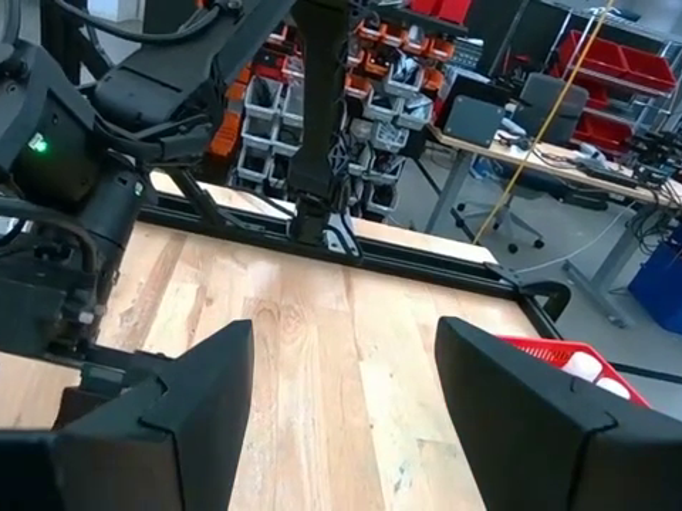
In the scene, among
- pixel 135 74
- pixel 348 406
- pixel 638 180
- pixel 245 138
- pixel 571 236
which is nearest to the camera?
pixel 135 74

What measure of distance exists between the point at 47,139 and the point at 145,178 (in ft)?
0.262

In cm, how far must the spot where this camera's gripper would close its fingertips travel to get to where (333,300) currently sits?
50.9

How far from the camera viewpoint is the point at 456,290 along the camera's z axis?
0.746 meters

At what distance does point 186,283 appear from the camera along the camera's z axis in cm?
55.2

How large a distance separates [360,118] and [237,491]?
2084 mm

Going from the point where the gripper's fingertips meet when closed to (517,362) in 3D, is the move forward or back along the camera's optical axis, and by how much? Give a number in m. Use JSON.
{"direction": "back", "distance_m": 0.028}

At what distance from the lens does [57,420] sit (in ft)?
0.790

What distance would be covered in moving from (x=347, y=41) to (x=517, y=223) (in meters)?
3.382

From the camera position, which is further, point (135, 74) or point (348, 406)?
point (348, 406)

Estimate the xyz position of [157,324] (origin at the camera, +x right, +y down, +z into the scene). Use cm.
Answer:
(-19.8, 7.4, 47.4)

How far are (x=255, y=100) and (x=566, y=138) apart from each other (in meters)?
2.142

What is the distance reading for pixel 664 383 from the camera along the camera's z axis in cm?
243.7

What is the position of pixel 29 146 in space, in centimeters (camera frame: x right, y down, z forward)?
(-15.0, -5.2, 20.6)

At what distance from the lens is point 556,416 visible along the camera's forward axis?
66 millimetres

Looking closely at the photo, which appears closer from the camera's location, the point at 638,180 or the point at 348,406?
the point at 348,406

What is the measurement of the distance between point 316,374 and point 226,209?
33.1 cm

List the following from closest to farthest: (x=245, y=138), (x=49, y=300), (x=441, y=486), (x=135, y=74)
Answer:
(x=49, y=300) < (x=135, y=74) < (x=441, y=486) < (x=245, y=138)

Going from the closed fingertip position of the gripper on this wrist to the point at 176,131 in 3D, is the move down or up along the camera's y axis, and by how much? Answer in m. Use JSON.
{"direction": "up", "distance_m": 0.098}

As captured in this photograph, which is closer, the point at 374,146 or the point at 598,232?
the point at 374,146

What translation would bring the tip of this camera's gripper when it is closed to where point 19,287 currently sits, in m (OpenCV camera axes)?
(-0.166, -0.003, 0.111)

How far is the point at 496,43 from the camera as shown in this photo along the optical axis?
174.13 inches

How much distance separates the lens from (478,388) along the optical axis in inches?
3.42

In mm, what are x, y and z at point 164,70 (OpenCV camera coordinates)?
(-118, -124, 295)

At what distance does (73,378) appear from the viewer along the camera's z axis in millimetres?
386

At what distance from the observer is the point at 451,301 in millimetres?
710

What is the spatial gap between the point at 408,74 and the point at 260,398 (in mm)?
1971
